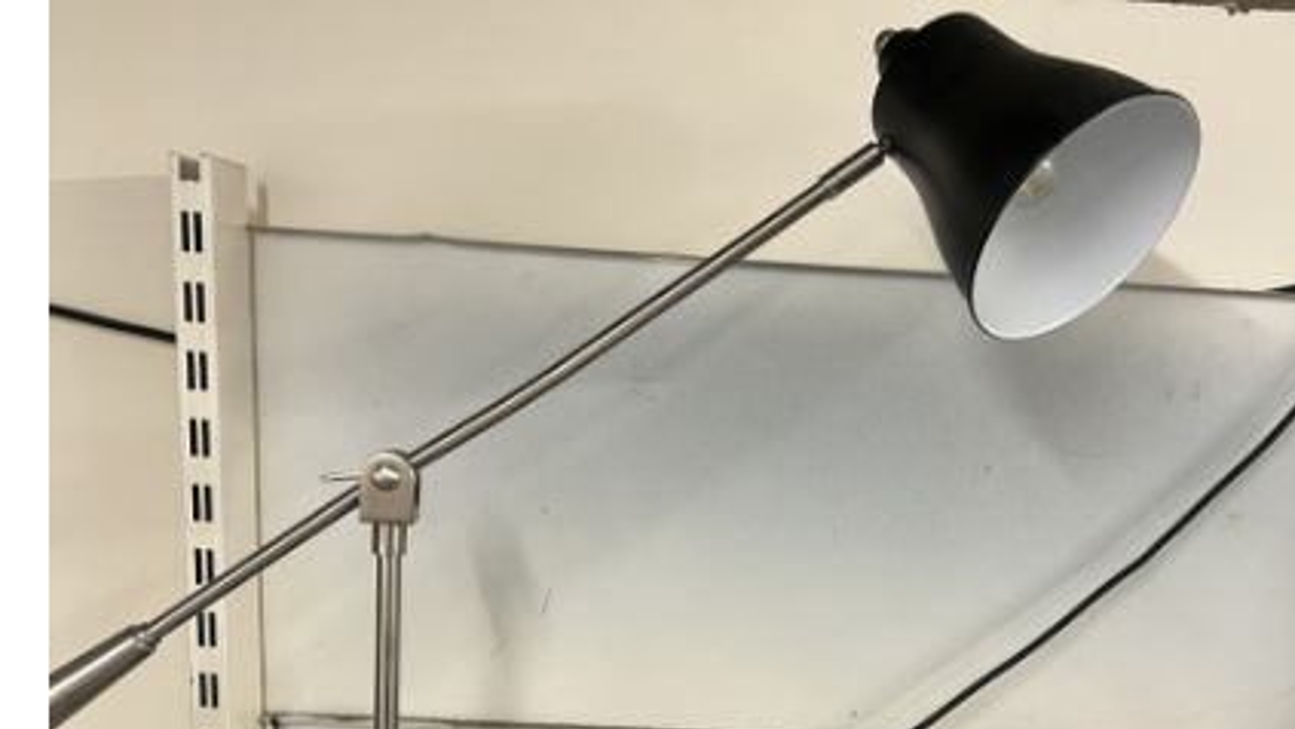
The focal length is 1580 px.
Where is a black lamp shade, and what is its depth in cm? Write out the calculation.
Pixel: (1030, 166)
Edge pixels: (886, 38), (1137, 261)
Size in the image = √((1137 - 886)² + (261 - 38)²) = 336 px
Actual size ≈ 17.2 cm
Depth = focal length · actual size / size in the image = 1580 · 17.2 / 336 = 80.9 cm
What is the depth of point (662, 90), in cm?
103.4
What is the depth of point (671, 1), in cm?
102.6
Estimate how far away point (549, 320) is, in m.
1.049
